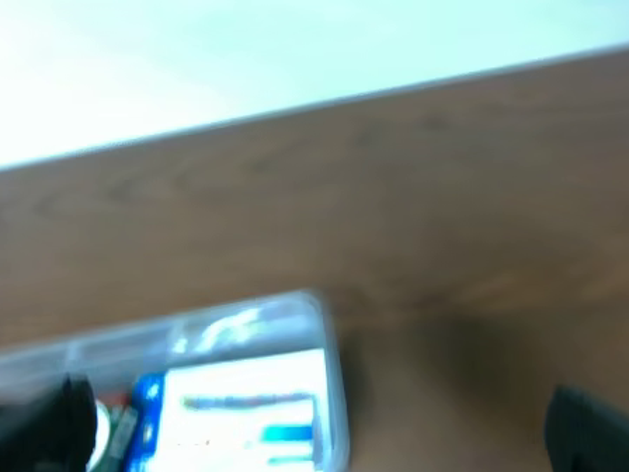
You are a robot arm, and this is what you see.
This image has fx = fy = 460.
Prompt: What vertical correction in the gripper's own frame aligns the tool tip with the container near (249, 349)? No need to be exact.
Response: 0.17m down

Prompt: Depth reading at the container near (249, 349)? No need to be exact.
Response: 0.40m

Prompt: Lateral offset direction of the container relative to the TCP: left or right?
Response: Left

